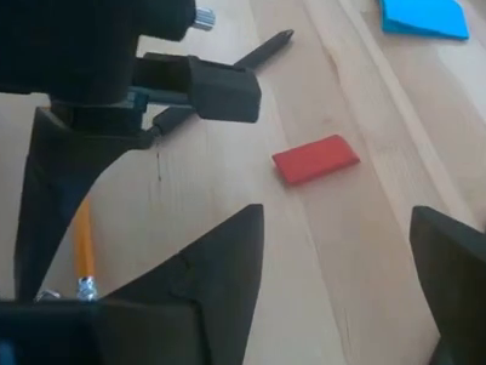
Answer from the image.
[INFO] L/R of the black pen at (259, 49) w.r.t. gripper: Left.
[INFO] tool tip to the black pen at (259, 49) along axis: 19.6 cm.
